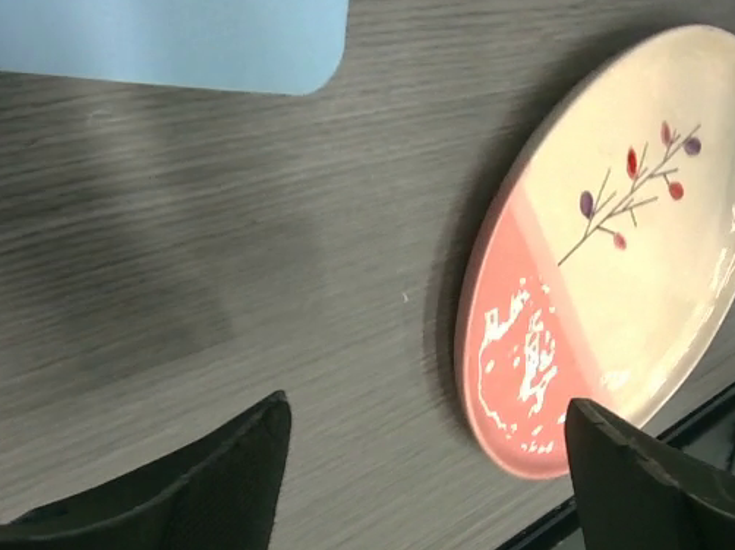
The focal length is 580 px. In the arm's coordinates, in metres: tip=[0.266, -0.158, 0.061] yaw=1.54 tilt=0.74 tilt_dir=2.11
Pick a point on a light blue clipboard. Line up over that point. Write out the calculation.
Light blue clipboard: pixel (217, 34)
Where the gripper would land: (337, 330)
Offset right in the picture: about -0.029 m
Offset up in the picture: about 0.086 m
Picture right, in the arm's axes = (cos(yaw), sin(yaw)) = (cos(1.54), sin(1.54)) = (0.031, 1.000)
Picture up, in the arm's axes = (-sin(yaw), cos(yaw)) = (-1.000, 0.031)
Move = offset right * picture right + offset up * picture up = -0.029 * (0.031, 1.000) + 0.086 * (-1.000, 0.031) = (-0.087, -0.026) m
Target = tip + move = (0.266, -0.158) + (-0.087, -0.026) = (0.179, -0.184) m
Length of the move = sqrt((-0.087)^2 + (-0.026)^2) = 0.091 m
Lined up already (within 0.02 m)? 0.091 >= 0.02, so no
